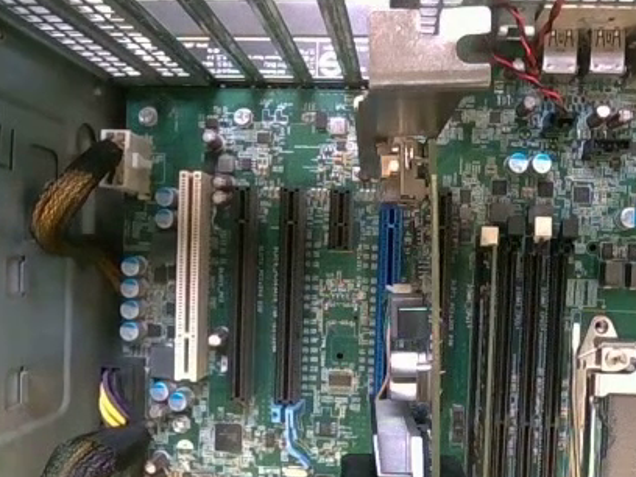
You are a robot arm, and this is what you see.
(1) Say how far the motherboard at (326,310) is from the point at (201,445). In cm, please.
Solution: 7.9
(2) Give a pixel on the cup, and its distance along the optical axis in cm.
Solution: no cup in view
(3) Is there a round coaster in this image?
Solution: no
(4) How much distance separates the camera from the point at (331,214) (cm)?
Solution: 25.1
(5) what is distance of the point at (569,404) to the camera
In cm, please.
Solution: 24.0
